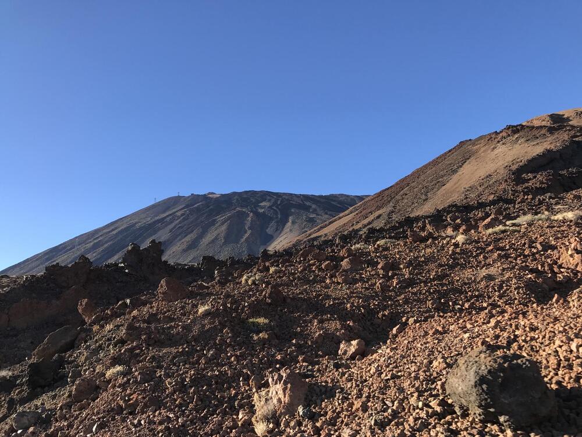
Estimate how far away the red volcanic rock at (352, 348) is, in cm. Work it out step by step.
Endpoints: (338, 349), (365, 349)
Real span: about 38.3 cm
Span in the image = 365 - 338 = 27 px
Focal length: about 420 px
Distance from the camera = focal length * real span / span in the image = 420 * 38.3 / 27 = 595.8 cm
